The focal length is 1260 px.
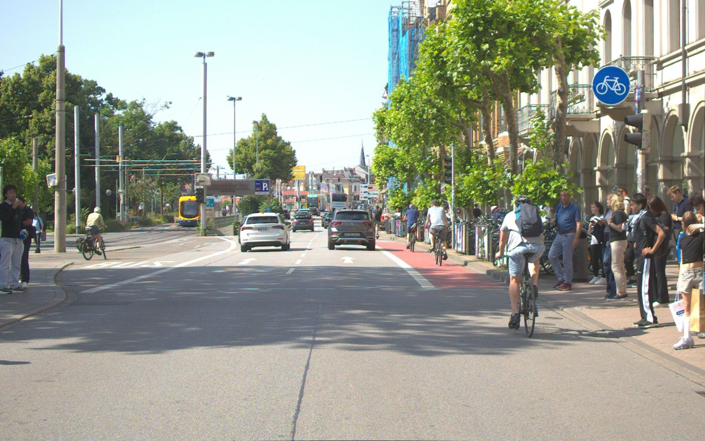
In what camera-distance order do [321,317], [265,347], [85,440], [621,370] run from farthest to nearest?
[321,317], [265,347], [621,370], [85,440]

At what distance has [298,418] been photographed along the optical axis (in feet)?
29.6

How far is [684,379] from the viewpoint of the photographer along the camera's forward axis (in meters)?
11.9

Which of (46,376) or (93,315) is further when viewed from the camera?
(93,315)

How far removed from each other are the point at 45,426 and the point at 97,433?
0.43 meters

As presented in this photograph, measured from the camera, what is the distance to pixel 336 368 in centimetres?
1187

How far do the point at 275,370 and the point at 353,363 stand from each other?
984 millimetres

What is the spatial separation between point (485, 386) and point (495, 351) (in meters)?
2.53

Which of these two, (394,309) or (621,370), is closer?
(621,370)

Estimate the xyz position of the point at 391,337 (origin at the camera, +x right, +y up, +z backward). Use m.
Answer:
(0.49, -1.42, -14.87)

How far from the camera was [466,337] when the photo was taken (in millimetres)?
15070

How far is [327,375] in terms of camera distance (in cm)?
1134

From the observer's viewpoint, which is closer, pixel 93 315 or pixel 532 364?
pixel 532 364

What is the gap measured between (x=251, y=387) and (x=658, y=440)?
139 inches

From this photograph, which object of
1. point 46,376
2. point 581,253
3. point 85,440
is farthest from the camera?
point 581,253

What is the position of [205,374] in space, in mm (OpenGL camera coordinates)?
(-1300, -1416, -11339)

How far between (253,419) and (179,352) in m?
4.14

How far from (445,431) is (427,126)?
42.0 m

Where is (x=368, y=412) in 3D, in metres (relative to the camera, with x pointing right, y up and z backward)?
(0.14, -1.45, -9.36)

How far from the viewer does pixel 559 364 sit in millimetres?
12714

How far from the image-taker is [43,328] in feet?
51.0

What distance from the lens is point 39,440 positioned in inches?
324

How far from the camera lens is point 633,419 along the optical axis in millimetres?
9494
